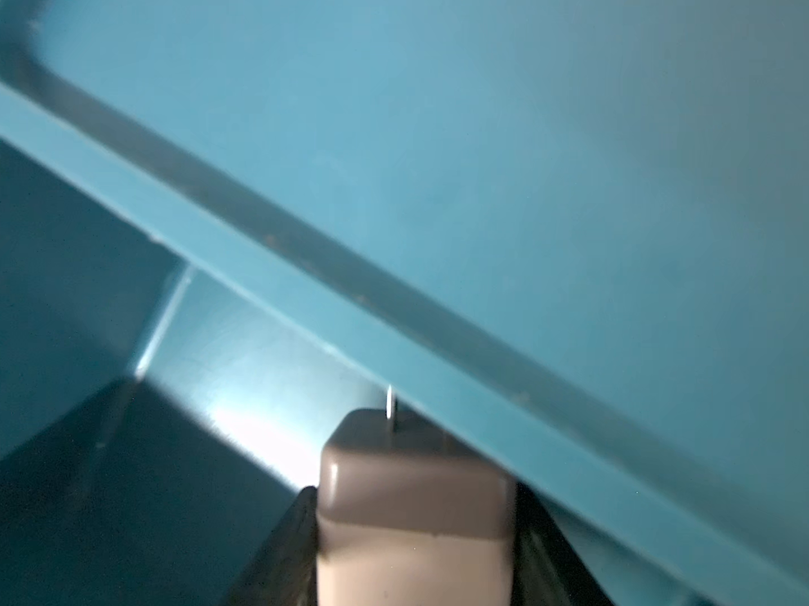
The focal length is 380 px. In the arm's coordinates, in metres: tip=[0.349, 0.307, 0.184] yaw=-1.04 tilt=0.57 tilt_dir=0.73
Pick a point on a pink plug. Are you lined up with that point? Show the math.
Pink plug: pixel (412, 543)
Going straight down, the gripper lands at: (415, 503)
Offset right in the picture ≈ 0.003 m
Offset up in the picture ≈ 0.004 m
Picture right, in the arm's axes = (cos(yaw), sin(yaw)) = (cos(-1.04), sin(-1.04)) = (0.506, -0.862)
Picture up, in the arm's axes = (-sin(yaw), cos(yaw)) = (0.862, 0.506)
Move = offset right · picture right + offset up · picture up = 0.003 · (0.506, -0.862) + 0.004 · (0.862, 0.506) = (0.005, -0.001) m
New position = tip + move = (0.349, 0.307) + (0.005, -0.001) = (0.354, 0.306) m
Length of the move = √(0.005² + (-0.001)²) = 0.005 m
Lined up (within 0.02 m)? 0.005 < 0.02, so yes
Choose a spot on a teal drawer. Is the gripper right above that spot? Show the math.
Teal drawer: pixel (527, 126)
Going straight down, the gripper lands at: (415, 503)
Offset right in the picture ≈ 0.020 m
Offset up in the picture ≈ 0.066 m
Picture right, in the arm's axes = (cos(yaw), sin(yaw)) = (cos(-1.04), sin(-1.04)) = (0.506, -0.862)
Picture up, in the arm's axes = (-sin(yaw), cos(yaw)) = (0.862, 0.506)
Move = offset right · picture right + offset up · picture up = 0.020 · (0.506, -0.862) + 0.066 · (0.862, 0.506) = (0.067, 0.016) m
New position = tip + move = (0.349, 0.307) + (0.067, 0.016) = (0.416, 0.323) m
Length of the move = √(0.067² + 0.016²) = 0.069 m
Lined up (within 0.02 m)? 0.069 ≥ 0.02, so no
